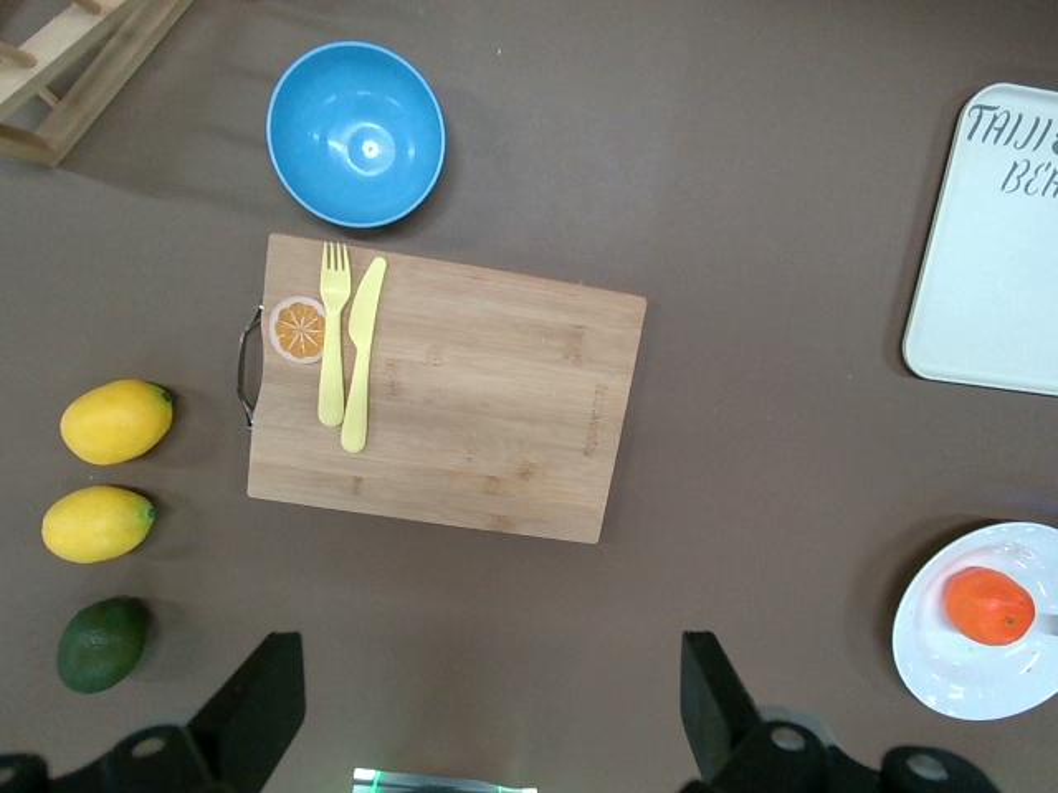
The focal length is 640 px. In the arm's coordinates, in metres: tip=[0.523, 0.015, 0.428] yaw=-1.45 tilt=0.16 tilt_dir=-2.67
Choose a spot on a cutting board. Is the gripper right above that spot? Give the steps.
Cutting board: at (501, 370)
Spot straight below the gripper: (495, 359)
Offset right in the image ≈ 0.006 m
Offset up in the image ≈ -0.010 m
Image right, in the arm's axes = (cos(yaw), sin(yaw)) = (cos(-1.45), sin(-1.45)) = (0.121, -0.993)
Image up, in the arm's axes = (-sin(yaw), cos(yaw)) = (0.993, 0.121)
Move = offset right × image right + offset up × image up = 0.006 × (0.121, -0.993) + (-0.010) × (0.993, 0.121) = (-0.009, -0.007) m
Goal = tip + move = (0.523, 0.015) + (-0.009, -0.007) = (0.514, 0.008) m
Distance to move = √((-0.009)² + (-0.007)²) = 0.011 m
Lined up (within 0.02 m)? 0.011 < 0.02, so yes
